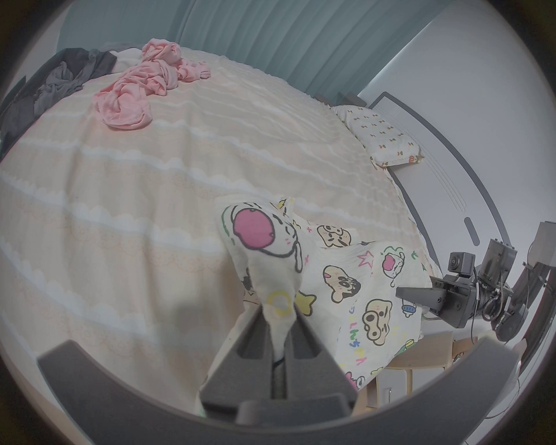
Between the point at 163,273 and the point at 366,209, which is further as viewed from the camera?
the point at 366,209

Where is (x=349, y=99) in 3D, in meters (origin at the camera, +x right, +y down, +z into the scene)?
(0.688, -1.173, 1.092)

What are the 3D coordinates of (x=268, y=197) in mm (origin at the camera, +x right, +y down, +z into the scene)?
(-10, -32, 190)

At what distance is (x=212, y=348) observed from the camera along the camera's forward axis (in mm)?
86

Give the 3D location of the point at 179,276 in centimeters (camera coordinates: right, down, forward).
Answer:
(-7.7, 4.3, 10.2)

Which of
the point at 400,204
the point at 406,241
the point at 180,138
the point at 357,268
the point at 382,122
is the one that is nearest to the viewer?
the point at 357,268

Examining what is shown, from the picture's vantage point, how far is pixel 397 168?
31.80 inches

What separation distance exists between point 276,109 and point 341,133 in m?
0.419

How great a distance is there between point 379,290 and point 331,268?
68 mm

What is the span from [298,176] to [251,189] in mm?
98

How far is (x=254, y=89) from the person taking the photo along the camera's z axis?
0.403 m

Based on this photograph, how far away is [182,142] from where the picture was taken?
158mm

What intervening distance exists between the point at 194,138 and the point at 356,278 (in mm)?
254

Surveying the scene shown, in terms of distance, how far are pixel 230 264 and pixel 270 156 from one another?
17.7cm

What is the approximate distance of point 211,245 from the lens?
12.7cm

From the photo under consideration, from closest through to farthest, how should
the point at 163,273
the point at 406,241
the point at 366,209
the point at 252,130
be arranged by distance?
the point at 163,273, the point at 252,130, the point at 366,209, the point at 406,241

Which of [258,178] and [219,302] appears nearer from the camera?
[219,302]

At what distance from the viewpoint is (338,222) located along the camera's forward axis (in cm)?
24.1

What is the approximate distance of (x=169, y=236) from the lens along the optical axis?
112 mm

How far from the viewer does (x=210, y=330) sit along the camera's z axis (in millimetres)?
93

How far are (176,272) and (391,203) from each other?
2.168 feet

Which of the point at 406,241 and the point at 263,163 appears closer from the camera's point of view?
the point at 263,163

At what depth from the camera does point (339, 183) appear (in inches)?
12.29
